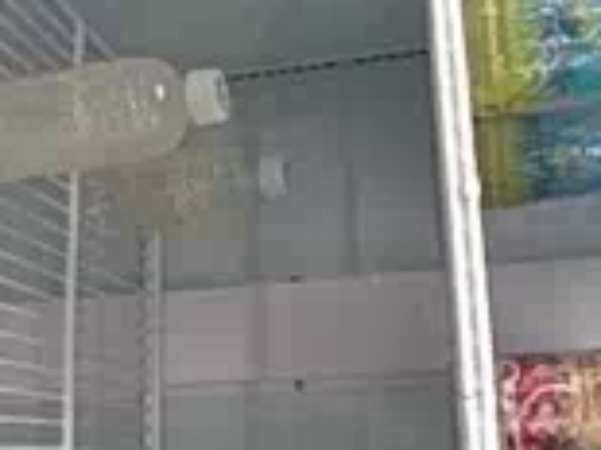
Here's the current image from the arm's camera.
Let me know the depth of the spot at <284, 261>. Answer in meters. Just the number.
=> 0.766
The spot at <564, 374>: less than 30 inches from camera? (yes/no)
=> Yes.
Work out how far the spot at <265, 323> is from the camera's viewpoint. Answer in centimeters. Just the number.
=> 73.6
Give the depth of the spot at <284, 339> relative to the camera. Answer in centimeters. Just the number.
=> 73.0
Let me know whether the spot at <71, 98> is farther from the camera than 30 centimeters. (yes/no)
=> Yes.
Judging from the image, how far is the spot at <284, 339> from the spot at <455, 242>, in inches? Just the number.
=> 15.1
